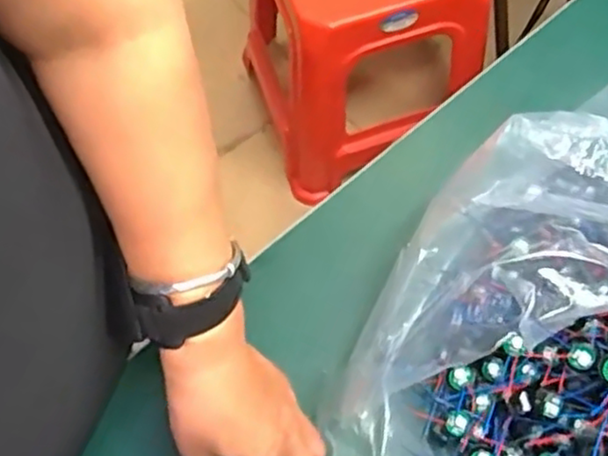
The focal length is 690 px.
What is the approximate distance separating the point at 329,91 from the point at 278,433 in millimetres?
722

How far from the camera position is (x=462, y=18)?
38.74 inches

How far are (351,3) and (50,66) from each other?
2.288ft

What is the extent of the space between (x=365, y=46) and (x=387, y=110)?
533 millimetres

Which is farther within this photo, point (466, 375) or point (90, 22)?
point (466, 375)

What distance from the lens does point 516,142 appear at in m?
0.453

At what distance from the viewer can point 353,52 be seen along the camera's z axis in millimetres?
981

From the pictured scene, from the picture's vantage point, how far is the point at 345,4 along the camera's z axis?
944 millimetres

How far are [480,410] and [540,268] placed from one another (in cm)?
11.0

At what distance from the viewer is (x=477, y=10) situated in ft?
3.235

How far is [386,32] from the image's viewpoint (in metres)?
0.966

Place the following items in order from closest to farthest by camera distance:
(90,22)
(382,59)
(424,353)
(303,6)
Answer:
(90,22), (424,353), (303,6), (382,59)

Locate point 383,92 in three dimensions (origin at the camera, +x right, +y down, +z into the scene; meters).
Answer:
(0.175, -0.298, 1.493)

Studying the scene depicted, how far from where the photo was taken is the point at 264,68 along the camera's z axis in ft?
4.327

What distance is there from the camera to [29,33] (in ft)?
0.987

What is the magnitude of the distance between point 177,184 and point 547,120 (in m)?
0.276

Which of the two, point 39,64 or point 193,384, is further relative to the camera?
point 193,384

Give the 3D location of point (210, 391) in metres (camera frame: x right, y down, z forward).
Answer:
(-0.053, 0.094, 0.410)

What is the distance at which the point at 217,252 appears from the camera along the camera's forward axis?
385mm

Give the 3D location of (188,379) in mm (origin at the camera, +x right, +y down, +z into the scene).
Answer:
(-66, 87, 409)

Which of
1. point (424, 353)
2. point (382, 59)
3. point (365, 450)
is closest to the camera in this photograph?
point (424, 353)

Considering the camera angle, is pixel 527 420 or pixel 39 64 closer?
pixel 39 64

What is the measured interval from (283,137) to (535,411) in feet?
2.884
